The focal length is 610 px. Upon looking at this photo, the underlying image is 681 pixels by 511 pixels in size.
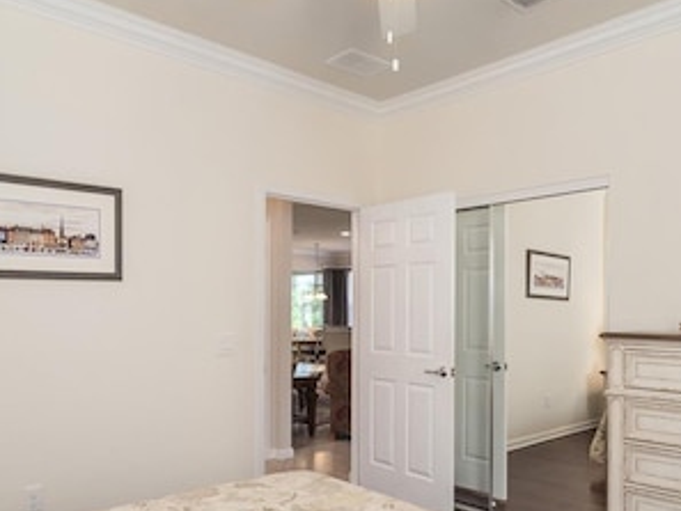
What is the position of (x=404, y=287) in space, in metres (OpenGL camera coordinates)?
(0.43, -0.23, -3.99)

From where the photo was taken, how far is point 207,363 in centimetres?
346

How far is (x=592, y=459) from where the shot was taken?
4.95 m

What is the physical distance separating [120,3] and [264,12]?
2.32 feet

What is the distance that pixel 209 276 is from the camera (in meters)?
3.53

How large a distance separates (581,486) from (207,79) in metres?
3.81

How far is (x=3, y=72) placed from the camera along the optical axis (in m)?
2.92

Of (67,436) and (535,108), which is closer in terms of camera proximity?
(67,436)

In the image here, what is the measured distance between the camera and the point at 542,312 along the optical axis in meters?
6.05

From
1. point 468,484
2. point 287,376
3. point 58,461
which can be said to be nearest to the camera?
point 58,461

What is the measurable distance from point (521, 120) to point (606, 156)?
23.8 inches

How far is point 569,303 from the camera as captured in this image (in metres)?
6.35

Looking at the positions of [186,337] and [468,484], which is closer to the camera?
[186,337]

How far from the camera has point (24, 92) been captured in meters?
2.97

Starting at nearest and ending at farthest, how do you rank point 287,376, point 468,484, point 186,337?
point 186,337
point 468,484
point 287,376

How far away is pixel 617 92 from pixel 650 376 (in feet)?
5.04

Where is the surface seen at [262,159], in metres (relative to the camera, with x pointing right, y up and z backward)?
(-0.48, 0.57, -3.86)

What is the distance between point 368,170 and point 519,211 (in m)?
1.90

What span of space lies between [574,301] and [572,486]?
2.51m

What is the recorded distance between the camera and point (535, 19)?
10.7 feet

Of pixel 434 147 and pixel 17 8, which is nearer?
pixel 17 8

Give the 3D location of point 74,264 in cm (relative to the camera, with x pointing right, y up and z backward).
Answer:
(-131, -6, -302)

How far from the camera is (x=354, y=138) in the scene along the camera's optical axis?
4.43 meters
